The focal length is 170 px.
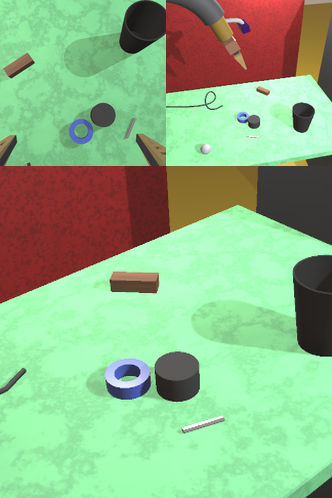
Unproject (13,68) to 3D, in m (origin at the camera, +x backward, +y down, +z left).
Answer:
(-0.408, -0.035, 0.167)

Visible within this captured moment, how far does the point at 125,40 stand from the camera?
1.289 ft

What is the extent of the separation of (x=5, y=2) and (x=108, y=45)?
0.31 meters

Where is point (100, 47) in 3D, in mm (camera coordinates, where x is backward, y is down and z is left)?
(-447, -92, -44)

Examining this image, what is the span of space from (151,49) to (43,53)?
0.909 feet

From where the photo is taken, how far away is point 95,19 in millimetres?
463

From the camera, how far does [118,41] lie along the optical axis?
17.79 inches

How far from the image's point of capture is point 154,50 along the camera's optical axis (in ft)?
1.48

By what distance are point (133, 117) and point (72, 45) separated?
23.3 cm

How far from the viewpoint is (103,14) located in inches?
18.37

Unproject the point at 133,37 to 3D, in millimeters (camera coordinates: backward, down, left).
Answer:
(-350, -91, -101)

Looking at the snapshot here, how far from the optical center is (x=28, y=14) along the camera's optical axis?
0.46m

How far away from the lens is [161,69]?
17.31 inches

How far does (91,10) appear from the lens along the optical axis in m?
0.47

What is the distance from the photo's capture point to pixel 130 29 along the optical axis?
44.7cm
